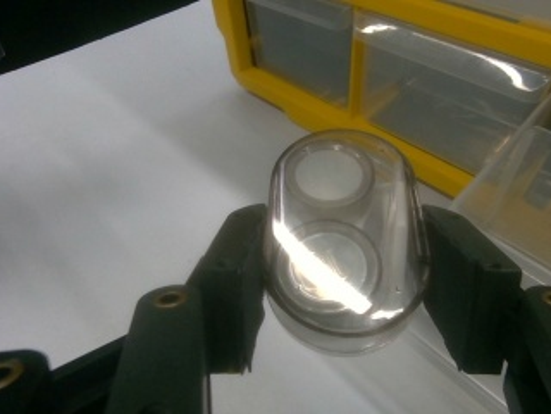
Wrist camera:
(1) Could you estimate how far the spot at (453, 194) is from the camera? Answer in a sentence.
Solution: That's 23.9 cm.
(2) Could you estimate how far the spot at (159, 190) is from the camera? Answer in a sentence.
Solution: That's 28.6 cm.
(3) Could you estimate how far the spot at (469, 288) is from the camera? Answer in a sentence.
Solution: That's 6.7 cm.
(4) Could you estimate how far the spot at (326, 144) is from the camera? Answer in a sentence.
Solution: That's 9.1 cm.
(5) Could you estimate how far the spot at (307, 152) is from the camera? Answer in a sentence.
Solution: That's 9.2 cm.
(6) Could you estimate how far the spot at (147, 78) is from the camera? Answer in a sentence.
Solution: That's 39.3 cm.
